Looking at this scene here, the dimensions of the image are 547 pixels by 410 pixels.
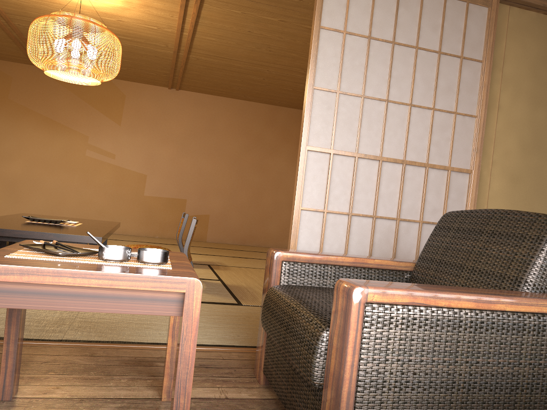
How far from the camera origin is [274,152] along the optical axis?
8.35 meters

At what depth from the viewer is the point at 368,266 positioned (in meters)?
1.93

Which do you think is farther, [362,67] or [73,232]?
[73,232]

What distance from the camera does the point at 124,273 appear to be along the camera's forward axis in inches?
43.5

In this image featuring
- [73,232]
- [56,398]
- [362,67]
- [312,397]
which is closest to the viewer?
[312,397]

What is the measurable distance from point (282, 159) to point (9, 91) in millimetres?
4455

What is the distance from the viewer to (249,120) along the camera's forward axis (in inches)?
324

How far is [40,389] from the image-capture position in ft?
5.19

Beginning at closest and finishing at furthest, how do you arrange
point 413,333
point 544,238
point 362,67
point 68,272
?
1. point 68,272
2. point 413,333
3. point 544,238
4. point 362,67

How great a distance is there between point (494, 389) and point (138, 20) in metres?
4.91

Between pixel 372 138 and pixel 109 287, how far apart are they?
2433 mm

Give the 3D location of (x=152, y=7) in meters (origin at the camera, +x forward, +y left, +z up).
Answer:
(4.59, 1.17, 2.01)

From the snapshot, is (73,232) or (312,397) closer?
(312,397)

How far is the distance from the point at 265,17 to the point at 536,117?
277 cm

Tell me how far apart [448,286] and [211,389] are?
0.95 meters

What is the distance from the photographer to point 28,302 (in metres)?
1.08

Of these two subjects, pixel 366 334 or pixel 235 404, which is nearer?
pixel 366 334

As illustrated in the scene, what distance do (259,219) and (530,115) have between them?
19.5 feet

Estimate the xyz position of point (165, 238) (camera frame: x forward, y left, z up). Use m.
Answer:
(7.94, 1.81, -0.40)

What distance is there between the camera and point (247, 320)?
112 inches

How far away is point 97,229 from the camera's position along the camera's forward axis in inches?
155

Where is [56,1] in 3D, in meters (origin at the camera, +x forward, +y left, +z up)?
(4.69, 2.15, 2.11)

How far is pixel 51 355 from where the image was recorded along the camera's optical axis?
1.92 m
